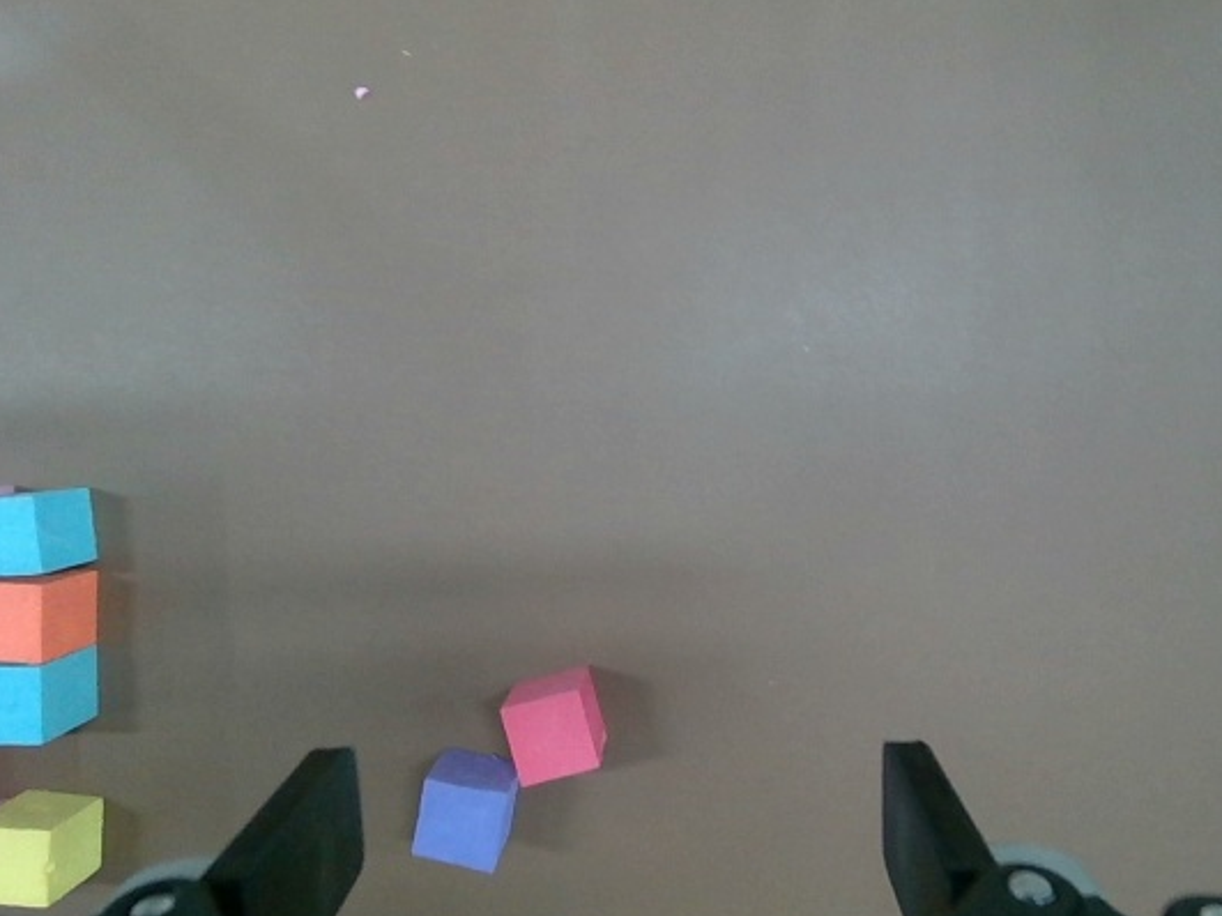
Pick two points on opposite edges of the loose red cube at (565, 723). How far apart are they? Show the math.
Real size ≈ 6.8 cm
Edges: (508, 738), (602, 715)
Size in the image = √((602 - 508)² + (738 - 715)²) = 97 px
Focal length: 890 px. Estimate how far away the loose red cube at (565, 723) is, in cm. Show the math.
Distance from the camera = focal length × real size / size in the image = 890 × 6.8 / 97 = 62.4 cm
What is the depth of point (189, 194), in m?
0.688
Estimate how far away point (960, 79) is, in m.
0.658
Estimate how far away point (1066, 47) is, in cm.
65.3
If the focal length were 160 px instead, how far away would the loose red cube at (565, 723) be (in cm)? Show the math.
Distance from the camera = focal length × real size / size in the image = 160 × 6.8 / 97 = 11.2 cm
